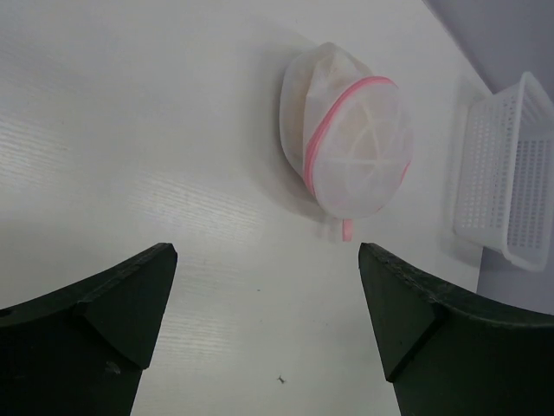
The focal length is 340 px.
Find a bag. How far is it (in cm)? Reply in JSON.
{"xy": [347, 136], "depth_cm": 32.5}
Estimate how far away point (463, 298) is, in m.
0.084
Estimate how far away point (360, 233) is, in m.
0.488
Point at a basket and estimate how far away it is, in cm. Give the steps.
Pixel: (505, 205)
Opposite edges: (499, 251), (521, 78)
Apparent size = √((521 − 499)² + (251 − 78)²) = 174 px
Actual size ≈ 31.1 cm
Depth = focal length × actual size / apparent size = 340 × 31.1 / 174 = 60.8 cm
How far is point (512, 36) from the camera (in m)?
0.626
